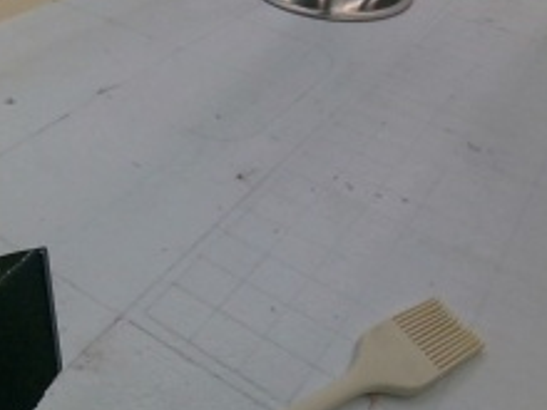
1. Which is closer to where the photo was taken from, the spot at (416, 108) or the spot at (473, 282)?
the spot at (473, 282)
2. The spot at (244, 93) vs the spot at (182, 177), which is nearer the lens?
the spot at (182, 177)
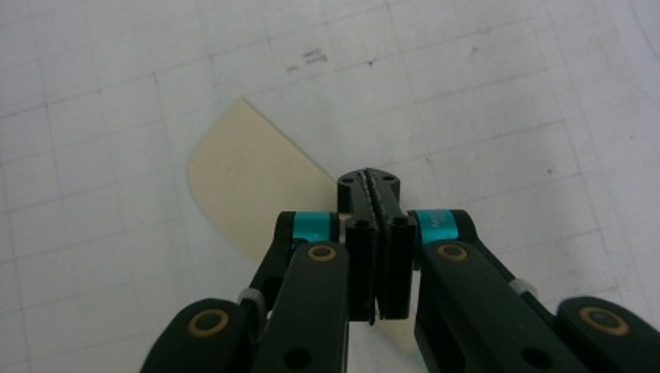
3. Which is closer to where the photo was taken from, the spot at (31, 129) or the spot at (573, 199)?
the spot at (573, 199)
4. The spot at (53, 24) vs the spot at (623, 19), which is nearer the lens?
the spot at (623, 19)
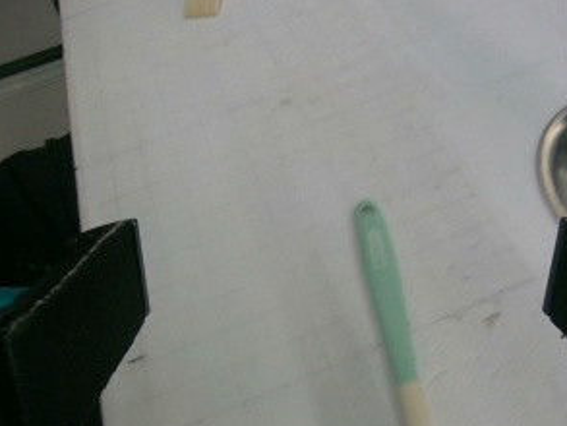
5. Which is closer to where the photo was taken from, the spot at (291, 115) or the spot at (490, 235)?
the spot at (490, 235)
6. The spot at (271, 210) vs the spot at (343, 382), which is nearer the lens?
the spot at (343, 382)
